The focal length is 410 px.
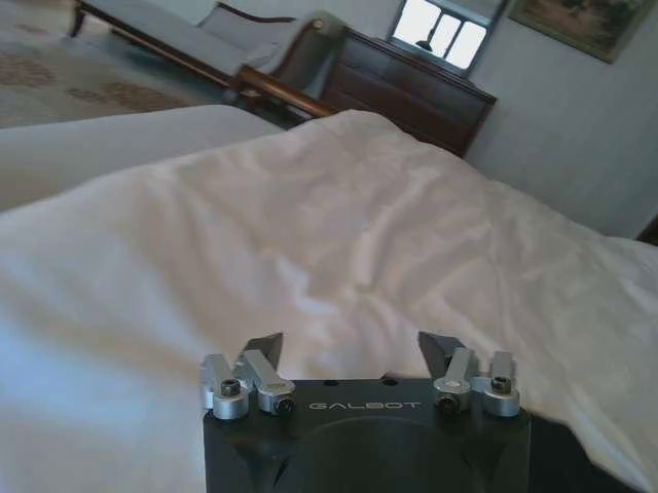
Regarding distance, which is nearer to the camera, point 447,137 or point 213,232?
point 213,232

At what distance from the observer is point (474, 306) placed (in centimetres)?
50.4

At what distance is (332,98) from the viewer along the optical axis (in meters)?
2.90

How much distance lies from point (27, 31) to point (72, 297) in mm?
3389

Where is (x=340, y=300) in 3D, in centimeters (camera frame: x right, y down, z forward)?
(1.0, 4.8, 39.7)

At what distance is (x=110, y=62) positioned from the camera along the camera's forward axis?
9.373 feet

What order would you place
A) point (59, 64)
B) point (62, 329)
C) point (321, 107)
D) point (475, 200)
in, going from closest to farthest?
point (62, 329) < point (475, 200) < point (321, 107) < point (59, 64)

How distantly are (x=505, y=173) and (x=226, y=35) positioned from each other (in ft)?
8.15

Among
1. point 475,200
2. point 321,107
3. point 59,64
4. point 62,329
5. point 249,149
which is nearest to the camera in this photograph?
point 62,329

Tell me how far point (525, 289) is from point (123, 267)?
22.32 inches

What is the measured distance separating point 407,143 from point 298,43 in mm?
1711

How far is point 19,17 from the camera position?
2828 millimetres

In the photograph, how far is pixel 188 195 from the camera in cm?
40.8

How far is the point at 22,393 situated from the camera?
20.9 centimetres

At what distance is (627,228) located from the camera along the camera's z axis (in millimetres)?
3151

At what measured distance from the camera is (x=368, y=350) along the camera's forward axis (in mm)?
346

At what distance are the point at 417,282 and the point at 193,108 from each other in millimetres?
1094

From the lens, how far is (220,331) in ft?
1.01

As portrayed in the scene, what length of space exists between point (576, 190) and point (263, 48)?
2.58m

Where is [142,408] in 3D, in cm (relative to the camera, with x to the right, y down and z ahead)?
(-10.8, 9.0, 23.1)

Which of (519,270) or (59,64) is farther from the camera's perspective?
(59,64)

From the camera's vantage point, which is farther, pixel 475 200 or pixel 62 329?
pixel 475 200

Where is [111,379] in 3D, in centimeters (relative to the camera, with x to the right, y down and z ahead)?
(-12.7, 7.4, 23.3)
